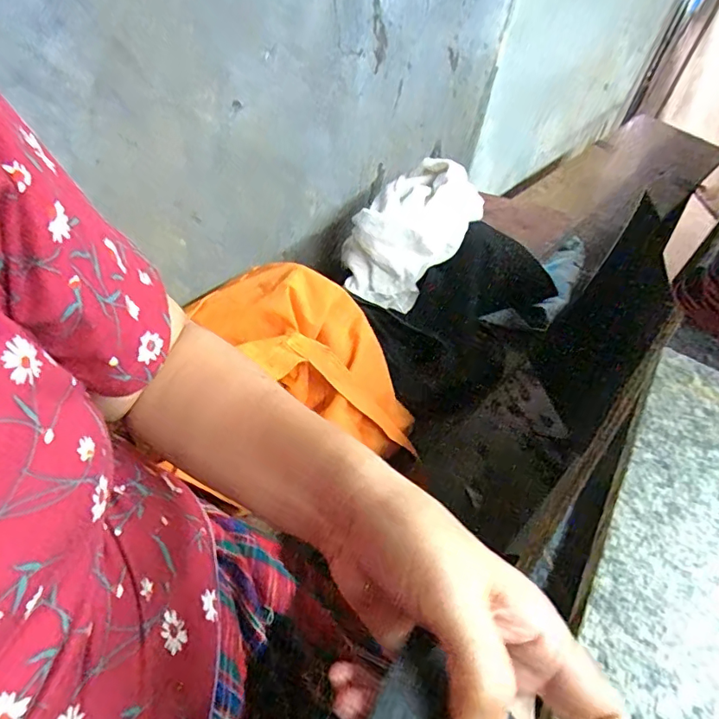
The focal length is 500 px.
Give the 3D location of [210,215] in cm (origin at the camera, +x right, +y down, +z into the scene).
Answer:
(-18.4, -17.8, 61.3)

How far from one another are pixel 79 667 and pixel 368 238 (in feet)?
1.833

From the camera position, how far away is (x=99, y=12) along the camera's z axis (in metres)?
0.407

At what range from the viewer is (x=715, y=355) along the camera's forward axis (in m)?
0.399

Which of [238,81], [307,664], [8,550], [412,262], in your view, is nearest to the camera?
[8,550]

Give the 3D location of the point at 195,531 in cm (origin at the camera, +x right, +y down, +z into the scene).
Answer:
(-11.2, 11.8, 33.9)

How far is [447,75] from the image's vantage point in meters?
0.832

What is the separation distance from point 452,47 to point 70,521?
2.915 feet

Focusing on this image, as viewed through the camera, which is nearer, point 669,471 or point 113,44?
point 669,471

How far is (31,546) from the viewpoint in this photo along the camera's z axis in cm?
19.7

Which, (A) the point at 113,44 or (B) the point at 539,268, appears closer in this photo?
(A) the point at 113,44

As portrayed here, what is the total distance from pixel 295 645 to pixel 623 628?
240 millimetres

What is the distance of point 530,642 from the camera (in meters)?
0.181

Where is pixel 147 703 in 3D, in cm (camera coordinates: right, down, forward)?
(-10.8, 17.5, 25.2)

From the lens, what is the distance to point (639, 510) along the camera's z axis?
0.270 m

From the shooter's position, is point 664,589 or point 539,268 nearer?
point 664,589

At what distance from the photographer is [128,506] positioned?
30.6 centimetres

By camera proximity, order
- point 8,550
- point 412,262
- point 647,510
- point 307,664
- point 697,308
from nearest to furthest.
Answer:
1. point 8,550
2. point 647,510
3. point 307,664
4. point 697,308
5. point 412,262

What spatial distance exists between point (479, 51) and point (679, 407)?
78.7 cm

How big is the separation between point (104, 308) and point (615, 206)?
109.9cm

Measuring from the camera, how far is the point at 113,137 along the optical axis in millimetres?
472

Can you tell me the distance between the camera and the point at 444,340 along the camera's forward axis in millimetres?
609

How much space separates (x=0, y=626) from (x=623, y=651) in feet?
0.850
